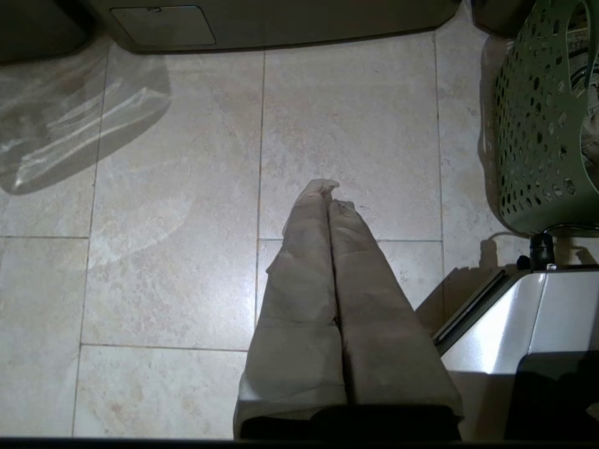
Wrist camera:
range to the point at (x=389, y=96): 77.9 centimetres
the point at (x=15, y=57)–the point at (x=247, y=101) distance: 49.0 centimetres
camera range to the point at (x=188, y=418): 70.7 centimetres
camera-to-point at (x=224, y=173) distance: 77.5 centimetres
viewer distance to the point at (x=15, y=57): 80.7 centimetres
